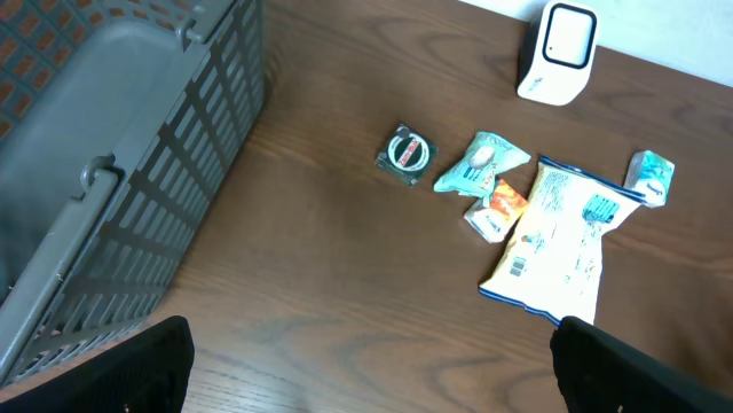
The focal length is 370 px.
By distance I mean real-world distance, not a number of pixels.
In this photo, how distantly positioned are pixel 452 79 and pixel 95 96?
0.478m

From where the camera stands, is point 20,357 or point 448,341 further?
point 448,341

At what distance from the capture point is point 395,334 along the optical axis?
457mm

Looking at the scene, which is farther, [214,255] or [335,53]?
[335,53]

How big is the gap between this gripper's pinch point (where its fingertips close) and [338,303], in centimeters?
37.4

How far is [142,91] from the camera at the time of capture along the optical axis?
1.500ft

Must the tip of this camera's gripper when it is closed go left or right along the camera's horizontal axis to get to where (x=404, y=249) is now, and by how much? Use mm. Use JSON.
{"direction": "right", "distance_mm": 47}

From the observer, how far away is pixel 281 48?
21.22 inches

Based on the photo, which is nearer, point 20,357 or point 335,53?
point 20,357

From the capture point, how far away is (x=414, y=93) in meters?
0.550

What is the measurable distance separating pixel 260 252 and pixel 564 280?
0.364m

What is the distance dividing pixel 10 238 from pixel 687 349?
843 mm

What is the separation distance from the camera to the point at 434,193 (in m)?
0.513

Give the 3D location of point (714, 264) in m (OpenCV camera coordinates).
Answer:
(0.509, 0.085, 0.544)

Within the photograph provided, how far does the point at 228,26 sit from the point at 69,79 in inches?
12.36

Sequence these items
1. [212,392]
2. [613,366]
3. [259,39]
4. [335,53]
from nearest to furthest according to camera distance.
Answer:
[613,366] → [259,39] → [212,392] → [335,53]

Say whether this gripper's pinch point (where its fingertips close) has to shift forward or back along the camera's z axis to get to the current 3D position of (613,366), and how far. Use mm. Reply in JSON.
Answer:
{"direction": "back", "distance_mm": 25}

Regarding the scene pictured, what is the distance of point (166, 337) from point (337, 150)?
43.5 centimetres

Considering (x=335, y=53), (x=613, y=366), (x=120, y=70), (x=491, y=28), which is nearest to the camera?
(x=613, y=366)

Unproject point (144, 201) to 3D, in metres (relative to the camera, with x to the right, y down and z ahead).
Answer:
(-0.153, -0.004, 0.253)

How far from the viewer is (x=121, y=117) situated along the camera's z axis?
44.5 cm

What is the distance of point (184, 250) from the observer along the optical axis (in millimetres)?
413

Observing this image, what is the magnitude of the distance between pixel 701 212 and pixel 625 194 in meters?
0.205

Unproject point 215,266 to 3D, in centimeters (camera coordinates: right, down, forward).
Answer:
(-18.5, 7.2, 44.8)

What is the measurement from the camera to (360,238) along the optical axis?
0.483m

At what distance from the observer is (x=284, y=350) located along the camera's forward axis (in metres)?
0.435

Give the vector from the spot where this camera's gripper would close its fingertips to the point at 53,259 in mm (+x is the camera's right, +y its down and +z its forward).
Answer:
(-146, -9, 76)
